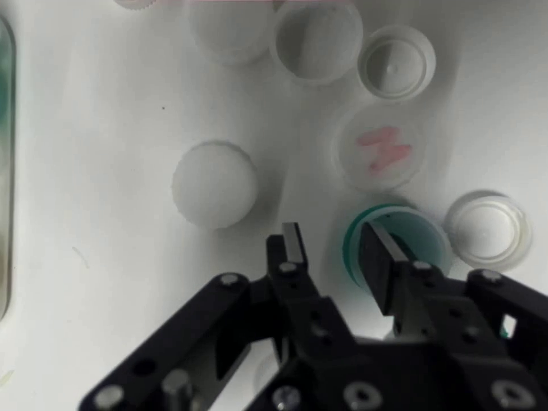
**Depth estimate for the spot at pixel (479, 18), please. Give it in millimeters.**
about 174 millimetres

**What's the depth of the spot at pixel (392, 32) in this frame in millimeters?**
about 175 millimetres

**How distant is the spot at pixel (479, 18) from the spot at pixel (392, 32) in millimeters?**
about 38 millimetres

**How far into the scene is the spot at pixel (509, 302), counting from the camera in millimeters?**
about 112 millimetres

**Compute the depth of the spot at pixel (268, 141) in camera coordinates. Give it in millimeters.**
about 184 millimetres

